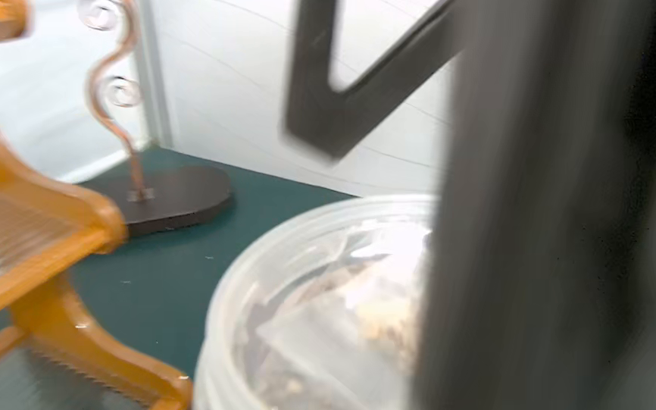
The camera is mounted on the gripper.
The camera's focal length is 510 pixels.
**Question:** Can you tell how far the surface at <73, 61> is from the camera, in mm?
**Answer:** 736 millimetres

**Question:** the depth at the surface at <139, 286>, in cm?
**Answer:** 57.2 centimetres

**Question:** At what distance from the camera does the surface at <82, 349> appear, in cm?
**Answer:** 45.9 centimetres

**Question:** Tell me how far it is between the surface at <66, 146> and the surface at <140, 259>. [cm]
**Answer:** 24.5 centimetres

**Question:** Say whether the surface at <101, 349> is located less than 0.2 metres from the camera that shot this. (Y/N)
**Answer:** N

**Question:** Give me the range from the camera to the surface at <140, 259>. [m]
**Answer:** 0.610 metres

